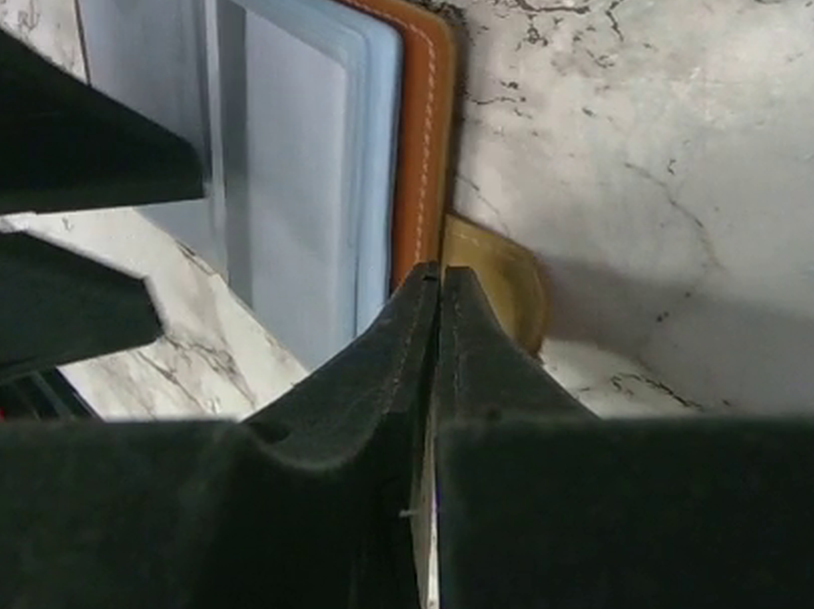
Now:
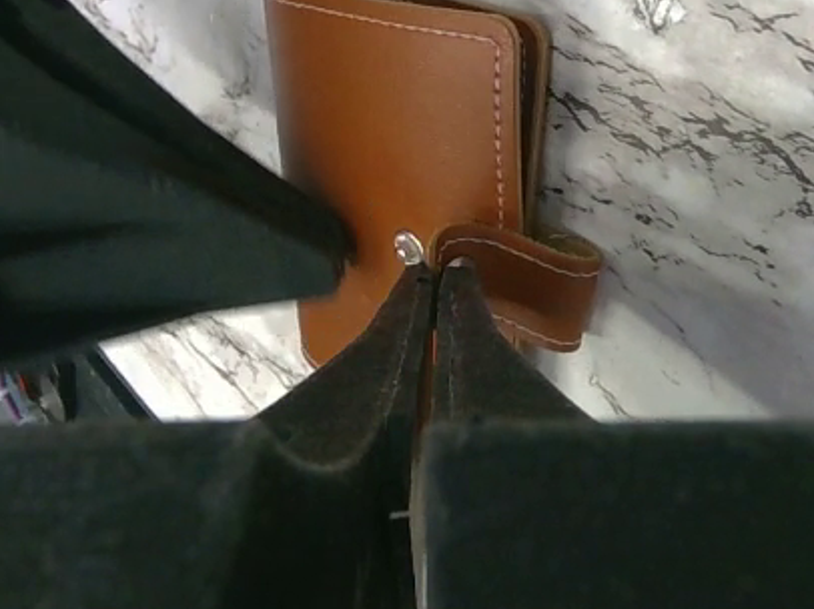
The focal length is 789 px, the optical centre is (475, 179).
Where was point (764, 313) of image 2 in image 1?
[529, 147]
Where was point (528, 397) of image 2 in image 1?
on the gripper
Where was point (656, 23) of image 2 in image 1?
out of view
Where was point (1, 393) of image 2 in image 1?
out of view
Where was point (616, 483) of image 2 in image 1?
on the gripper
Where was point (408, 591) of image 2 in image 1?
on the gripper
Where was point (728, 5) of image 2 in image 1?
out of view
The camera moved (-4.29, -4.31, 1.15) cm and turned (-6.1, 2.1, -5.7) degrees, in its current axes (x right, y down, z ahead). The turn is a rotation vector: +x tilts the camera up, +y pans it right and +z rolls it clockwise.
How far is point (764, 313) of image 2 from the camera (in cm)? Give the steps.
Match in image 1: (529, 147)
Lens distortion: small
Without the rotation = (529, 147) rotated by (6.1, -2.1, 5.7) degrees = (508, 67)
Disparity in x = 508 − 764 = -256 px
Pixels from centre = 508 − 475 = 33 px
Depth = (focal length × move right − pixels from centre × move ahead) / disparity = (789 × (-4.29) − 33 × 1.15) / (-256) = (-3384.81 − 37.95) / (-256) = -3422.76 / (-256) = 13.4 cm
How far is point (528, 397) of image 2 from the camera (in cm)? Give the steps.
Match in image 1: it moves with the camera, so can't triangulate
Estimated depth ≈ 8.5 cm
